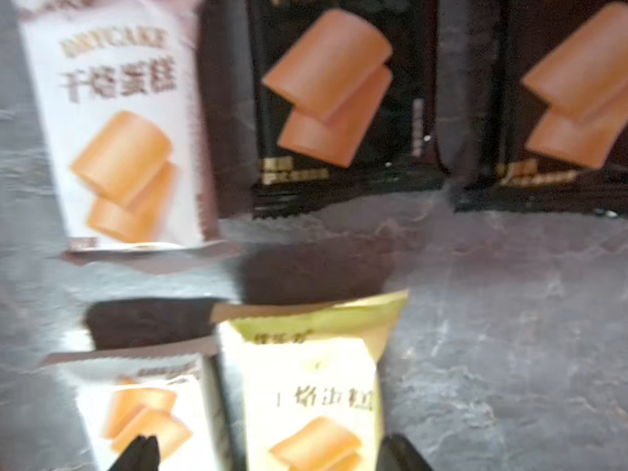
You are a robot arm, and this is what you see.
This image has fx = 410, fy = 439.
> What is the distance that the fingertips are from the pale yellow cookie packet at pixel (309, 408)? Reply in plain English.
Distance from the fingertips to the pale yellow cookie packet at pixel (309, 408): 0.033 metres.
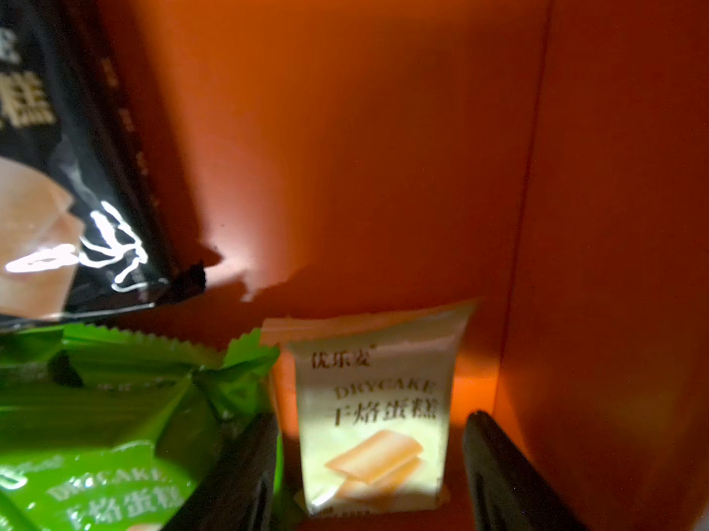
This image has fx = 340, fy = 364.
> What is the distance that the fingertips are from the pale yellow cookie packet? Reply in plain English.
Distance from the fingertips to the pale yellow cookie packet: 0.013 metres.
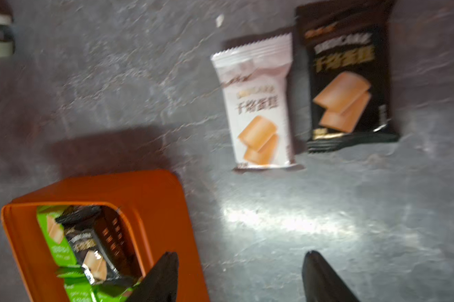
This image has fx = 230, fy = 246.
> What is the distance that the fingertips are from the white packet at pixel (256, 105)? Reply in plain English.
Distance from the fingertips to the white packet at pixel (256, 105): 0.094 metres.
